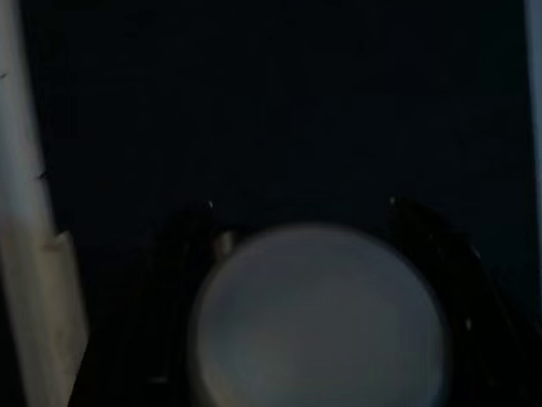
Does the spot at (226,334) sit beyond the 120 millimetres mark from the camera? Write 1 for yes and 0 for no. 0
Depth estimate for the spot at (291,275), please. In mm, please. 79 millimetres
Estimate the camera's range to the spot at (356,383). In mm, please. 70 millimetres
